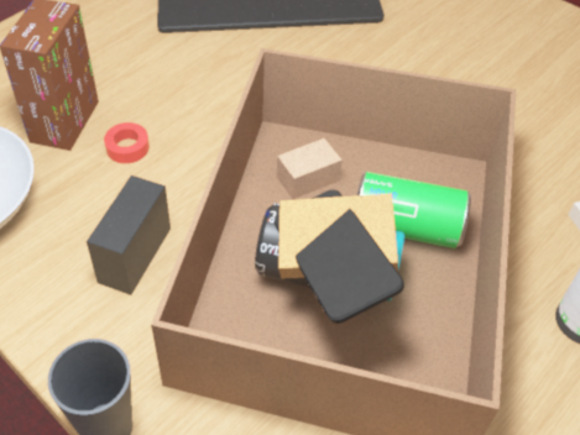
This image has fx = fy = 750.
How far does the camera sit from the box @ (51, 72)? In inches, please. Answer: approximately 33.6 in
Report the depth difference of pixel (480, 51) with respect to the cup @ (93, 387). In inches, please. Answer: approximately 15.7 in
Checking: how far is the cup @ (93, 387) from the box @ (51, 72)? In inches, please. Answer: approximately 14.6 in
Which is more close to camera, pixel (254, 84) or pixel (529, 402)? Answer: pixel (529, 402)
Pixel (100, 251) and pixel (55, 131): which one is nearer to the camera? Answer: pixel (100, 251)
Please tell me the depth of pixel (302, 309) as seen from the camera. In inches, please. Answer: approximately 32.3 in
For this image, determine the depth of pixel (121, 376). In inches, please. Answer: approximately 27.1 in
